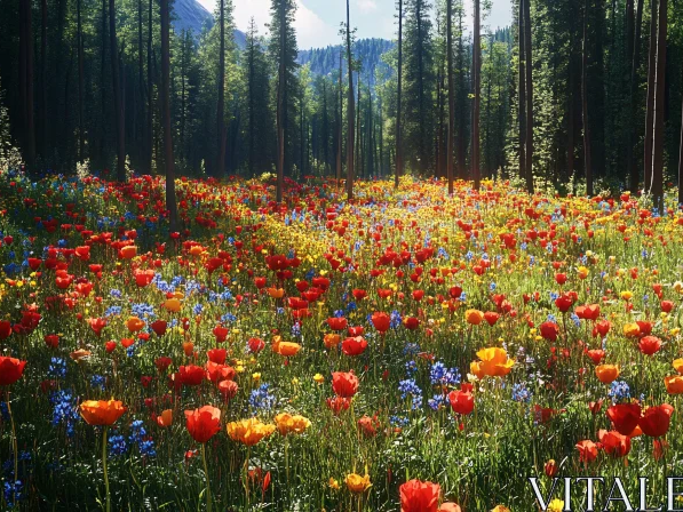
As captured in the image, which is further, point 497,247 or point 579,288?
point 497,247

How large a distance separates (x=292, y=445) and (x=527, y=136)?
1935 cm

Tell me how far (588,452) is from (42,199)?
12.8 metres

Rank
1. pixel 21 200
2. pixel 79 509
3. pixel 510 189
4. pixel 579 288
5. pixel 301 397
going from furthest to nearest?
pixel 510 189 → pixel 21 200 → pixel 579 288 → pixel 301 397 → pixel 79 509

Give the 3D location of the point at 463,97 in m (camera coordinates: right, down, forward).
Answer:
(10.87, -14.03, 46.50)

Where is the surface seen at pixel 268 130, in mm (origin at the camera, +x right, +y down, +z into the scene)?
(-6903, -11938, 51293)

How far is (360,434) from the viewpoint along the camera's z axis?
2849mm

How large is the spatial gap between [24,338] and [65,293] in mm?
1471

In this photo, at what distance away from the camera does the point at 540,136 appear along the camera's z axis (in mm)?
32035

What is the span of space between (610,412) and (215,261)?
4.24 metres

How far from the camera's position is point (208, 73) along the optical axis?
169 feet

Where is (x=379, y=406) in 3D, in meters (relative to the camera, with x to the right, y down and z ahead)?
(0.27, 1.04, 3.68)

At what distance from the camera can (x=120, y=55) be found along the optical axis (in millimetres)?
40934

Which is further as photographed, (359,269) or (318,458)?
(359,269)

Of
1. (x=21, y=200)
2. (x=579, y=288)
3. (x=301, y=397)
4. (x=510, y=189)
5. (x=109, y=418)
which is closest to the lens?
(x=109, y=418)

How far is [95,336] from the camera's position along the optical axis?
482cm

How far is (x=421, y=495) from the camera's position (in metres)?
1.48

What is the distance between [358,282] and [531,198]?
10.7 m

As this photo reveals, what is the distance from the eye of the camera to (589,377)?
3.99 metres

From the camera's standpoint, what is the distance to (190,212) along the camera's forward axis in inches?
514

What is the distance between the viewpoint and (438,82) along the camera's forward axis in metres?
41.5

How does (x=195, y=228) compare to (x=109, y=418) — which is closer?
(x=109, y=418)

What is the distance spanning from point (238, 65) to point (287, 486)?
60.3m
